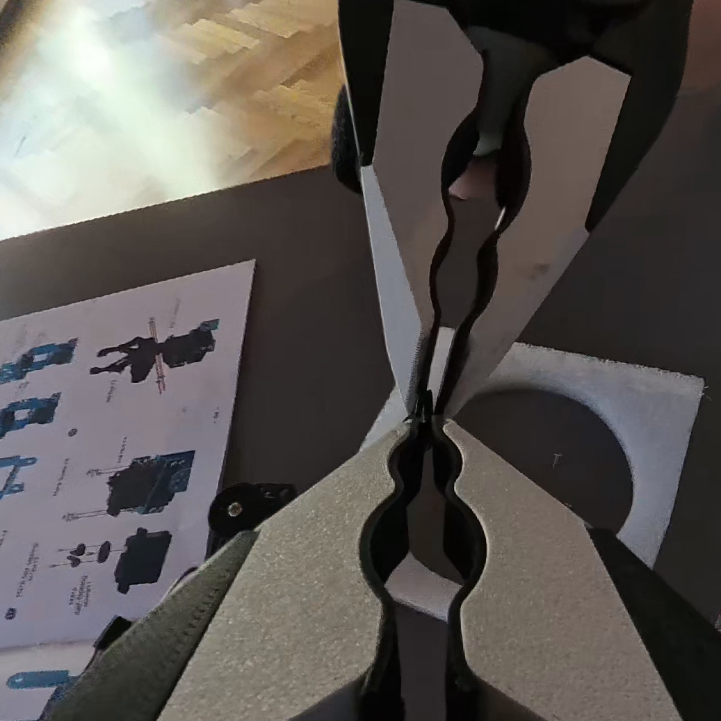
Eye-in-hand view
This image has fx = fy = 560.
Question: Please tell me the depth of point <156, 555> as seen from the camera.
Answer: around 24.7 cm

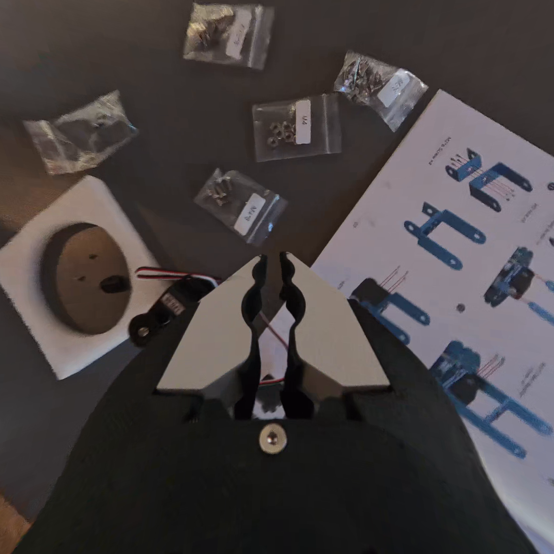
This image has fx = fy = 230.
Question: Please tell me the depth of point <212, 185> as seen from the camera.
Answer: around 17.5 cm

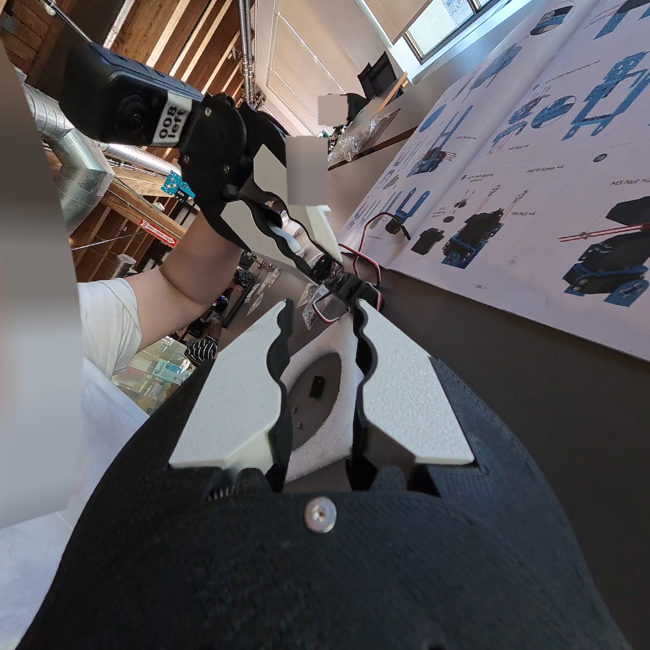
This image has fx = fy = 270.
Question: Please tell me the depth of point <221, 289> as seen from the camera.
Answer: around 38.6 cm

